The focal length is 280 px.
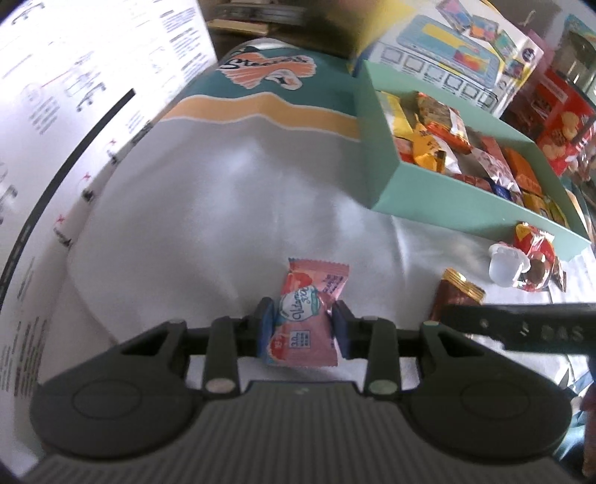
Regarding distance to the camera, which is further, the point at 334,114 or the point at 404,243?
the point at 334,114

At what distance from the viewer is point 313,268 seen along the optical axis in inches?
6.29

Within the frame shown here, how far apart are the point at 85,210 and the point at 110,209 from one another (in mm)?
38

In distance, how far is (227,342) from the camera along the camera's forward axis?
8.1 centimetres

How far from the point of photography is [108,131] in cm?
20.2

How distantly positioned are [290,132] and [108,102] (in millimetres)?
191

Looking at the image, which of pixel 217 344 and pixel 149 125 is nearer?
pixel 217 344

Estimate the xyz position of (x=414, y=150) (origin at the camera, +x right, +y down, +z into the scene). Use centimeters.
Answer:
(11.4, -8.9, 25.2)

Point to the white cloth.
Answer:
(224,209)

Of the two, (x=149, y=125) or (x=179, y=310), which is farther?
(x=149, y=125)

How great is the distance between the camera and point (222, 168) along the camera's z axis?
8.74 inches

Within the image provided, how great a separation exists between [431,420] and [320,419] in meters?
0.02

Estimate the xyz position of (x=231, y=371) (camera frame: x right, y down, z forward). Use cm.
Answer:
(-1.8, 3.5, 6.6)

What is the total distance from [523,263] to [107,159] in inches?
15.83

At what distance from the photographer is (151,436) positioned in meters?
0.04

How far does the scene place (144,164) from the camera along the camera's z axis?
8.30 inches

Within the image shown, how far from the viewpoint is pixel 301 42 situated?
0.44m

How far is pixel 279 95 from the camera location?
30.5 centimetres
